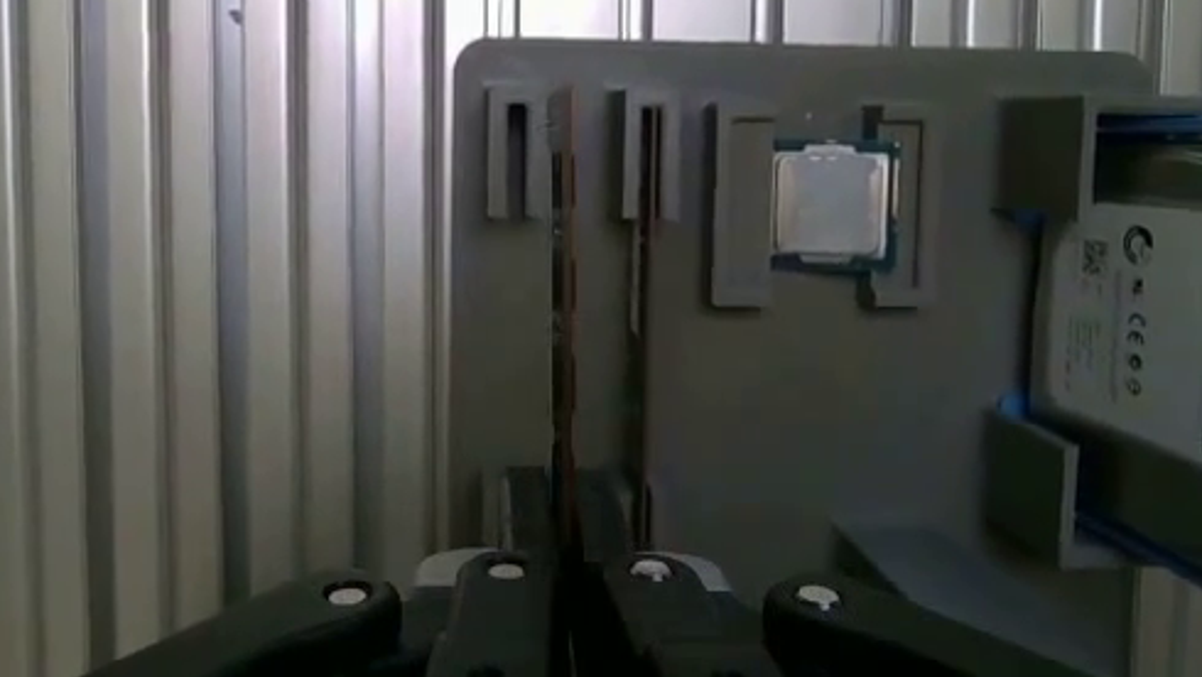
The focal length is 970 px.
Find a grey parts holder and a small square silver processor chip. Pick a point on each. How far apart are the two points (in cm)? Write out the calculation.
Grey parts holder: pixel (820, 403), depth: about 28.4 cm
Small square silver processor chip: pixel (832, 187), depth: about 27.1 cm
Offset across the image: about 6.3 cm
Depth offset = 28.4 - 27.1 = 1.3 cm
Total distance = sqrt(offset across the image^2 + depth offset^2) = sqrt(6.3^2 + 1.3^2) = 6.4 cm
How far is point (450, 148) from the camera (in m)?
0.281
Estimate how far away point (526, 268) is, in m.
0.279
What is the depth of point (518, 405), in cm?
28.1
